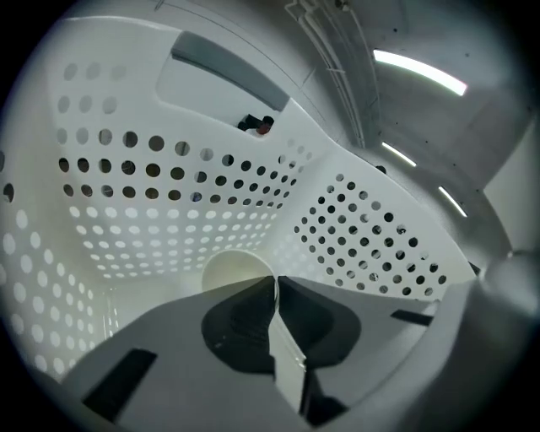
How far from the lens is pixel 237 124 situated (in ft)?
6.000

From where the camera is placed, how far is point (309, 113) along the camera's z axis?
239.2 cm

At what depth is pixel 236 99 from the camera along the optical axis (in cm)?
151.2

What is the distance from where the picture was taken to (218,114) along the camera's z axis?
1.542m

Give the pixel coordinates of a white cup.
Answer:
[238,270]

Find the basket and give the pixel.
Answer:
[152, 194]

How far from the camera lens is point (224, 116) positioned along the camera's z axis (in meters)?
1.617

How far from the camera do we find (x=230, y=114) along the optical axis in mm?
1647

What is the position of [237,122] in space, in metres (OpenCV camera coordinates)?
(-0.587, -1.546, 1.805)

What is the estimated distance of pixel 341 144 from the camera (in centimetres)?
391.7

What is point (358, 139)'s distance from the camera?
3.715 metres

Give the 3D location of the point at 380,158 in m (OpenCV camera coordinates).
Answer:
(4.201, -2.240, 3.832)
